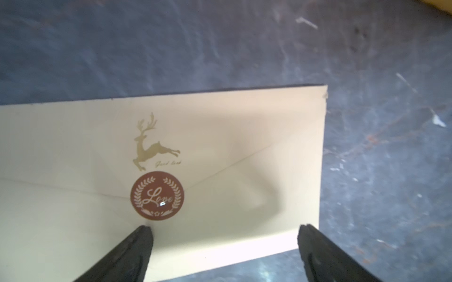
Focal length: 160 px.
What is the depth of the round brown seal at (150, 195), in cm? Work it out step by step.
Physical size ≈ 3.0 cm
Opposite edges: (130, 195), (183, 195)
Apparent size = 183 - 130 = 53 px
Depth = focal length × physical size / apparent size = 160 × 3.0 / 53 = 9.1 cm
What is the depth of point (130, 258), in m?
0.077
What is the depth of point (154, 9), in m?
0.078
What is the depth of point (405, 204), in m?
0.135
